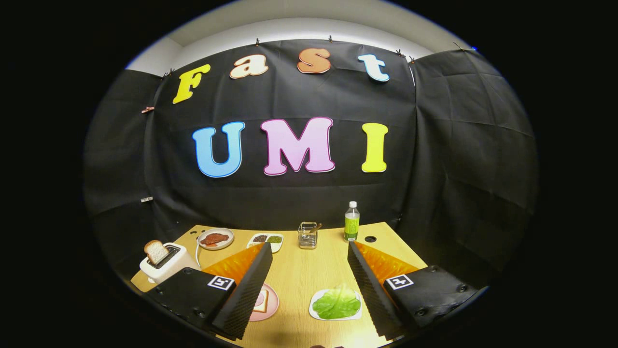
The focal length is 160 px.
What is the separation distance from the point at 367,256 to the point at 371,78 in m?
1.080

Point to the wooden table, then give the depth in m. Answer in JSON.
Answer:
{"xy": [299, 275], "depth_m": 0.455}

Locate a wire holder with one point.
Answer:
(307,235)

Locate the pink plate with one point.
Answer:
(270, 307)

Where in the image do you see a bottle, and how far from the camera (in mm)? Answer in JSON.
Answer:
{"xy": [351, 222], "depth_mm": 618}

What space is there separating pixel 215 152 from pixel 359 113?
839mm

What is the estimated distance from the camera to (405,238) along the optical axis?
3.114 feet

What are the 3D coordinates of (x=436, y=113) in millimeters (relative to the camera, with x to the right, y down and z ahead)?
(784, -492, 688)

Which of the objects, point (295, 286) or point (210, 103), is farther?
point (210, 103)

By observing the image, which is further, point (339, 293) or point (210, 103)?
point (210, 103)

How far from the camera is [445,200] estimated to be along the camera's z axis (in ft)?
2.287

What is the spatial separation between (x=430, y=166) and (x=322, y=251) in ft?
2.762

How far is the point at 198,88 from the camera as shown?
2.078 ft

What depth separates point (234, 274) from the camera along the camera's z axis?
3.06 inches

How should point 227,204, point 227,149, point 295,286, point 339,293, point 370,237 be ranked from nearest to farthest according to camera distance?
point 339,293 → point 295,286 → point 370,237 → point 227,149 → point 227,204

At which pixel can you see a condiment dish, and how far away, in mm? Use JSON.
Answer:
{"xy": [263, 237], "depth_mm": 706}

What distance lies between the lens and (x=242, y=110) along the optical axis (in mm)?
716

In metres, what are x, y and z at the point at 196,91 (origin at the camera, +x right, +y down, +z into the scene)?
(-0.751, -0.655, 0.638)

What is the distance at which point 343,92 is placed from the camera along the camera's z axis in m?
0.752

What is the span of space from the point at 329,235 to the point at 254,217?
16.98 inches

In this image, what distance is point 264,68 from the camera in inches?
26.65

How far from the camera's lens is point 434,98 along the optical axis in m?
0.670
